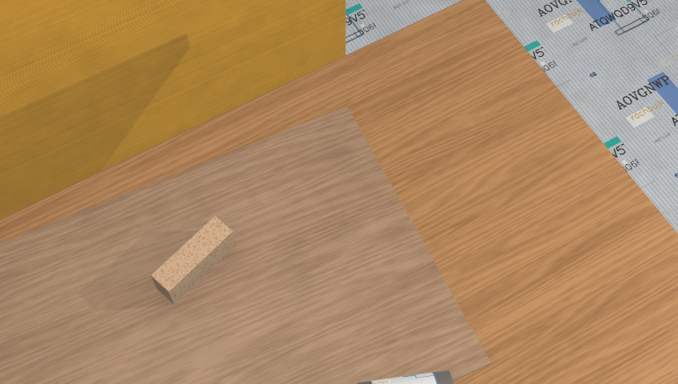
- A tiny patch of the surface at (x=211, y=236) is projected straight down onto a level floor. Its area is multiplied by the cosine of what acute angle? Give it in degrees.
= 0
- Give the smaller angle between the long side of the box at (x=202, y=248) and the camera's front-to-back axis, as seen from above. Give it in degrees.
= 43
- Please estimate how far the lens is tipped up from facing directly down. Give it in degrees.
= 28
